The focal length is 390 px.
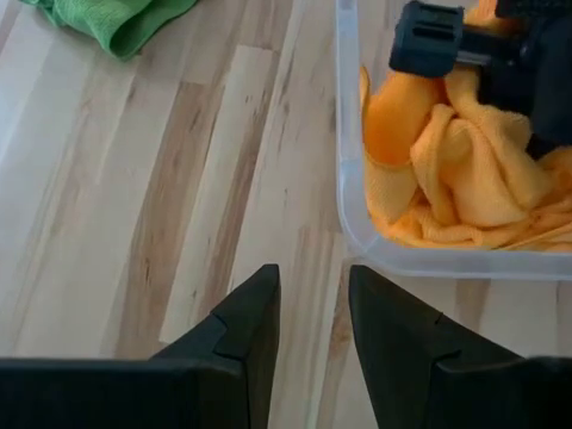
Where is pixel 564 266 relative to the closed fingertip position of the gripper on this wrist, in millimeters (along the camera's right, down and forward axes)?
(120, 4, 69)

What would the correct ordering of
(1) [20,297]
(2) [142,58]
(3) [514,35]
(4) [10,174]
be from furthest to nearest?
(2) [142,58] → (4) [10,174] → (1) [20,297] → (3) [514,35]

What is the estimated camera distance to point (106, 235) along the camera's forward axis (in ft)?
1.064

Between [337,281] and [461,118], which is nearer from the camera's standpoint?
[461,118]

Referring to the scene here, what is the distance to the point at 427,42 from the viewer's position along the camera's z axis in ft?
0.704

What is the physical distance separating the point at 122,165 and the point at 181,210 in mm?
70

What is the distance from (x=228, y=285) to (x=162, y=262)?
0.190 ft

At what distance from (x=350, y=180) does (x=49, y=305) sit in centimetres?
27.0

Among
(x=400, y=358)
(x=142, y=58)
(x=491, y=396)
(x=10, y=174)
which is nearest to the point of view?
(x=491, y=396)

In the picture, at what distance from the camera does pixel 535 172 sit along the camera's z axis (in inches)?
8.08

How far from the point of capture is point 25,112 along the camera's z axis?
13.89 inches

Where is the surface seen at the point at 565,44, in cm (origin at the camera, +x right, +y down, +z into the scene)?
(12.5, -7.6, 17.2)

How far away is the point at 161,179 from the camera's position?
0.338 meters

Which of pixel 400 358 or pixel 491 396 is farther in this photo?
pixel 400 358

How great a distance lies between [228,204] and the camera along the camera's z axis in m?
0.333

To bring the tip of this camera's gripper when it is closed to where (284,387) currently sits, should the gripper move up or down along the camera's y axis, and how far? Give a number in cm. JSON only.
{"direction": "down", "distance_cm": 11.4}

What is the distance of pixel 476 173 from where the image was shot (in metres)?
0.215

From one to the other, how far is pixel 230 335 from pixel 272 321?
0.066 ft

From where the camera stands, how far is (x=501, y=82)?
0.712 feet

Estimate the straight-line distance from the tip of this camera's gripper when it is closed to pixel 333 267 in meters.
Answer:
0.214

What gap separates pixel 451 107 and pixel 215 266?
21.0cm

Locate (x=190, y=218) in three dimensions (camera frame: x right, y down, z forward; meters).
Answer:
(-0.082, 0.004, 0.329)

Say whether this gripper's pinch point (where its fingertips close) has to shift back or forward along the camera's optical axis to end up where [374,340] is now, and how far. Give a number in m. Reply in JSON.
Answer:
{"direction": "back", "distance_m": 0.027}

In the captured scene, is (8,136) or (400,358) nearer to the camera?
(400,358)

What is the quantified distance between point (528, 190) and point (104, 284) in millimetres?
307

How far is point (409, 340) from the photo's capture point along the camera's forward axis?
67 mm

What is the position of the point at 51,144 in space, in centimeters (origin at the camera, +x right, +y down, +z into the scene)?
(-21.2, -6.3, 34.5)
